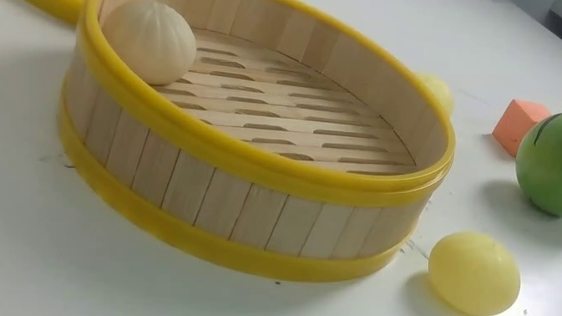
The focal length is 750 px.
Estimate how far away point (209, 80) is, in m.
0.46
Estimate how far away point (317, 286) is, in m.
0.40
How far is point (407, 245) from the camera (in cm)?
47.1
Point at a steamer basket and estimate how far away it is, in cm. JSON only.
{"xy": [270, 160], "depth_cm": 34.7}
